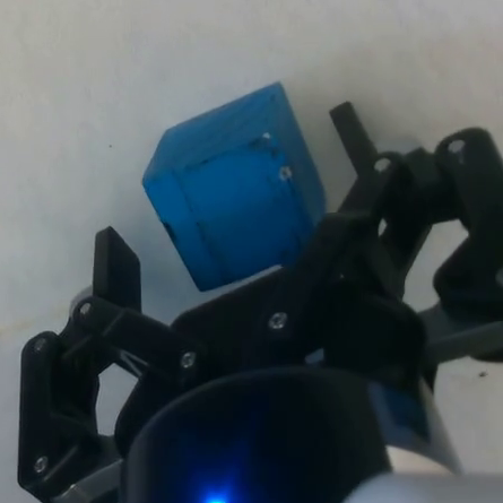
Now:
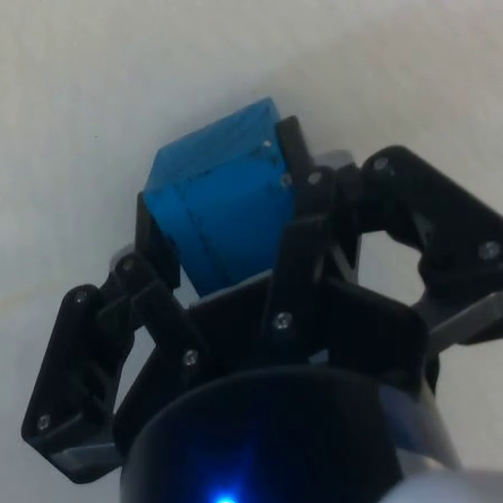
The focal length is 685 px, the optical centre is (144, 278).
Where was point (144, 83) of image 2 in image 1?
[164, 87]
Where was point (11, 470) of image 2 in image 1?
out of view
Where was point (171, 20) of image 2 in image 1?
[196, 15]
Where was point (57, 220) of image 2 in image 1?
[67, 241]
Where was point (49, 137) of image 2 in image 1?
[57, 148]
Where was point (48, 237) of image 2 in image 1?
[58, 259]
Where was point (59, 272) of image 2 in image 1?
[70, 297]
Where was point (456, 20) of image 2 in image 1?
out of view
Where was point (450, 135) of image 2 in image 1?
out of view
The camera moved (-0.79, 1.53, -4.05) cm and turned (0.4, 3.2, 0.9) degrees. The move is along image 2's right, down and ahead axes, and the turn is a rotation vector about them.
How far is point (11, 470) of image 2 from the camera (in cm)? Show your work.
In image 1: out of view, so can't triangulate
Depth by eye: about 47.1 cm
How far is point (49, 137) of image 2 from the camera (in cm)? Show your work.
In image 1: (57, 148)
Lens distortion: small
Corrected for the turn = (57, 148) rotated by (-0.4, -3.2, -0.9) degrees = (16, 154)
Shift in x = 16 - 49 = -33 px
Pixels from centre = 16 - 144 = -128 px
Depth = (focal length * move right - pixels from centre * move ahead) / shift = (685 * (-0.79) - (-128) * (-4.05)) / (-33) = (-541.15 - 518.4) / (-33) = -1059.55 / (-33) = 32.1 cm
